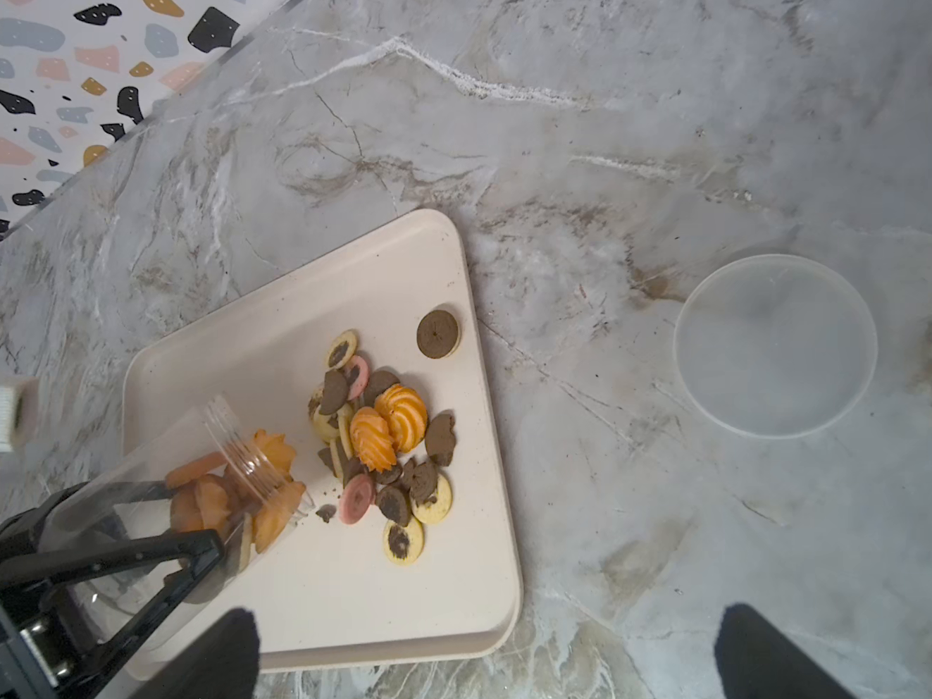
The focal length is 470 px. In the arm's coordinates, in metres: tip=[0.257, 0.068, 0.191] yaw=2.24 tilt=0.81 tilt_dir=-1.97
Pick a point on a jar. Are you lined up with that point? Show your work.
Jar: at (174, 484)
Where the gripper would land if lowered vertically: (642, 538)
Offset right in the image ≈ -0.218 m
Offset up in the image ≈ 0.023 m
Image right, in the arm's axes = (cos(yaw), sin(yaw)) = (cos(2.24), sin(2.24)) = (-0.620, 0.784)
Image up, in the arm's axes = (-sin(yaw), cos(yaw)) = (-0.784, -0.620)
Move = offset right × image right + offset up × image up = -0.218 × (-0.620, 0.784) + 0.023 × (-0.784, -0.620) = (0.117, -0.185) m
Target = tip + move = (0.257, 0.068) + (0.117, -0.185) = (0.374, -0.117) m
Length of the move = √(0.117² + (-0.185)²) = 0.219 m
Lined up (within 0.02 m)? 0.219 ≥ 0.02, so no
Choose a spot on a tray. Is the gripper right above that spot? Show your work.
Tray: at (278, 323)
Where the gripper would land if lowered vertically: (642, 538)
Offset right in the image ≈ -0.280 m
Offset up in the image ≈ 0.142 m
Image right, in the arm's axes = (cos(yaw), sin(yaw)) = (cos(2.24), sin(2.24)) = (-0.620, 0.784)
Image up, in the arm's axes = (-sin(yaw), cos(yaw)) = (-0.784, -0.620)
Move = offset right × image right + offset up × image up = -0.280 × (-0.620, 0.784) + 0.142 × (-0.784, -0.620) = (0.062, -0.308) m
Target = tip + move = (0.257, 0.068) + (0.062, -0.308) = (0.319, -0.240) m
Length of the move = √(0.062² + (-0.308)²) = 0.314 m
Lined up (within 0.02 m)? 0.314 ≥ 0.02, so no
